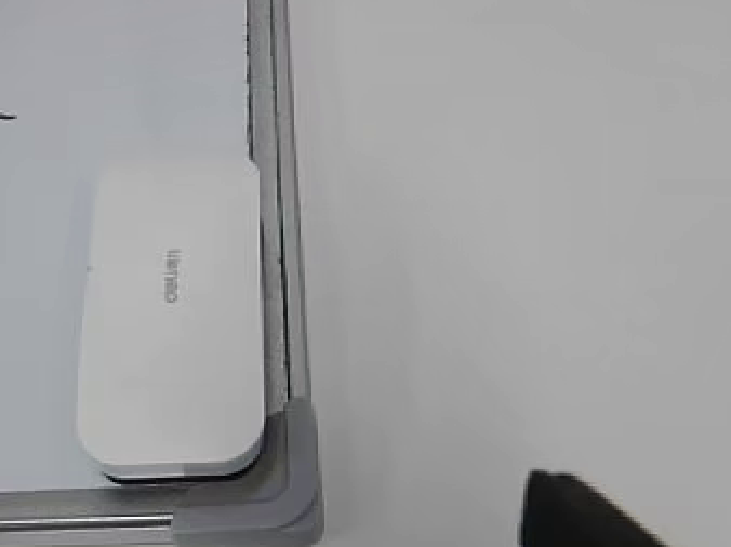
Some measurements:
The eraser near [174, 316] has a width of 6.0 centimetres.
